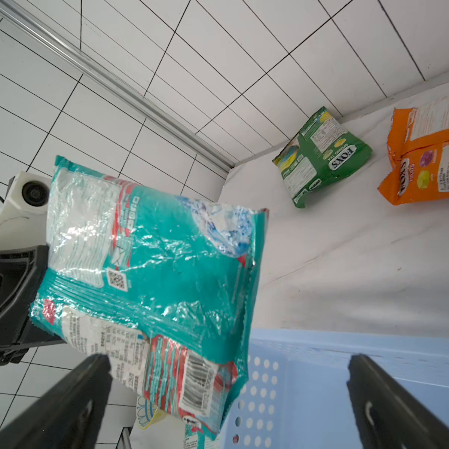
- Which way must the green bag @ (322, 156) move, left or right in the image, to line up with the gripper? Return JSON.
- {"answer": "left"}
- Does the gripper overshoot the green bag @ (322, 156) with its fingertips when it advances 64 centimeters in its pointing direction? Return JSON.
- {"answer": true}
